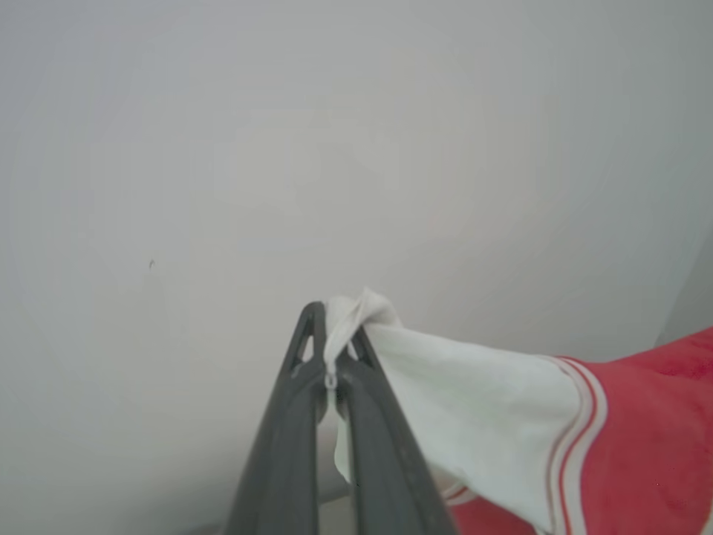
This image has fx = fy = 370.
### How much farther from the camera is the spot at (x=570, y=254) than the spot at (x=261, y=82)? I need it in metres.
0.174 m

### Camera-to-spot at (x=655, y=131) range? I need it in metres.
0.425 m

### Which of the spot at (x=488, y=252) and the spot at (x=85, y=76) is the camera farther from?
The spot at (x=488, y=252)

